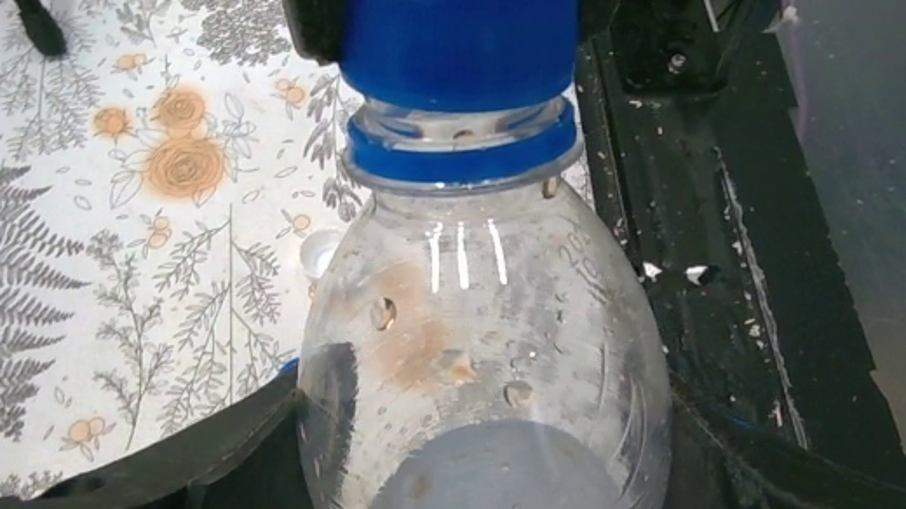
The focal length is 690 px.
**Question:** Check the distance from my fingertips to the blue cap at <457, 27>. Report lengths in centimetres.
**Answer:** My estimate: 8.9 cm.

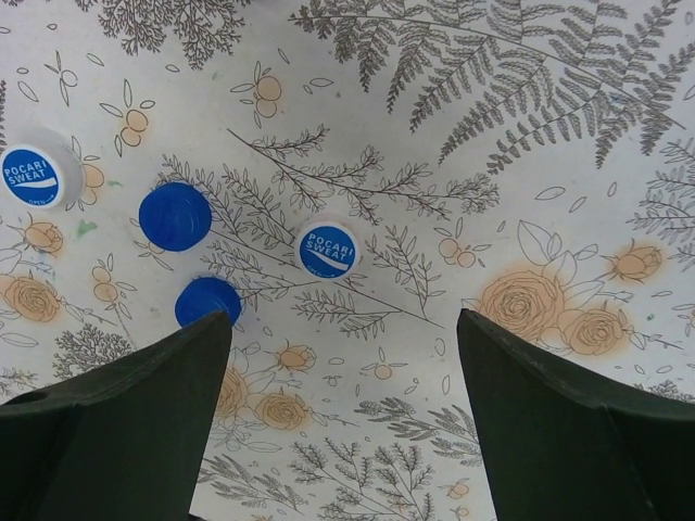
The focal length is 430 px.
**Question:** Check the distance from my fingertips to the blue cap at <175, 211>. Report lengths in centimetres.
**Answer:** My estimate: 9.5 cm.

